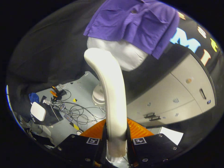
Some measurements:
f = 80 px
How much depth separates the white garment steamer at pixel (110, 93) from the white mannequin torso at pixel (126, 57)?
Options: 38.0cm | 20.3cm
20.3cm
distance camera the spot at pixel (142, 37)
Options: 21.7cm | 2.7cm | 10.8cm | 5.4cm
21.7cm
what is distance of the spot at pixel (73, 88) to the camera
Options: 47.3cm | 98.0cm | 22.8cm
98.0cm
Note to self: check how much farther the spot at pixel (87, 80) is from the camera than the spot at pixel (74, 106).
Options: 25.0cm | 11.7cm | 53.4cm
25.0cm
Is it the case that the spot at pixel (151, 107) is closer to the camera than the spot at pixel (85, 87)?
Options: Yes | No
Yes
what depth is the spot at pixel (72, 126) at
Options: 71.9cm | 41.7cm
71.9cm
